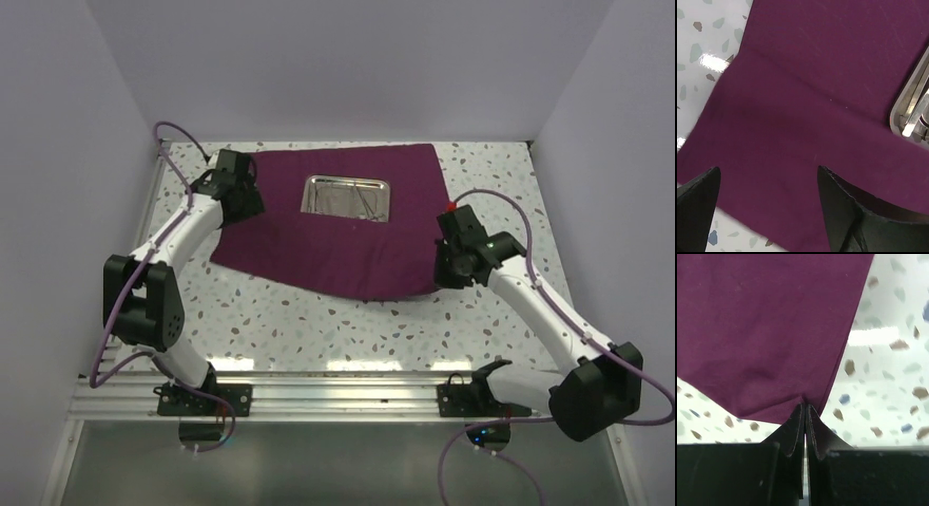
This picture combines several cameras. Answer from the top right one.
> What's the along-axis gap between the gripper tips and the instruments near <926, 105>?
around 12 cm
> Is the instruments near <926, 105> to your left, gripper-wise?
no
